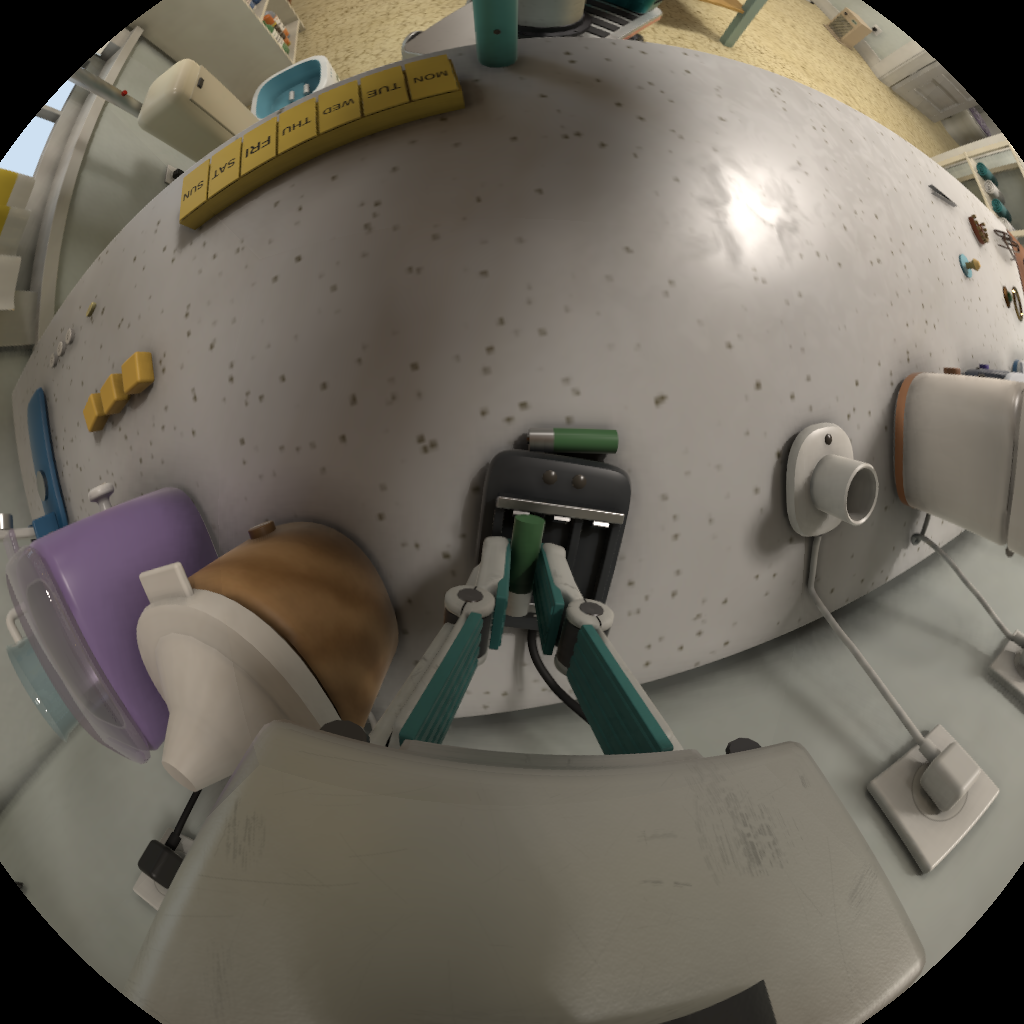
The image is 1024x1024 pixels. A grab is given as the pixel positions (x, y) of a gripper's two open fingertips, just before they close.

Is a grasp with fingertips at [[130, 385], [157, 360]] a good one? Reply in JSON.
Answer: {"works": true}

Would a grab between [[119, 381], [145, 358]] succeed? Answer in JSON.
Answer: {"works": false, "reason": "finger_hits_object"}

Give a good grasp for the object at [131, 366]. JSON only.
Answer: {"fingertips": [[139, 345], [147, 403]]}

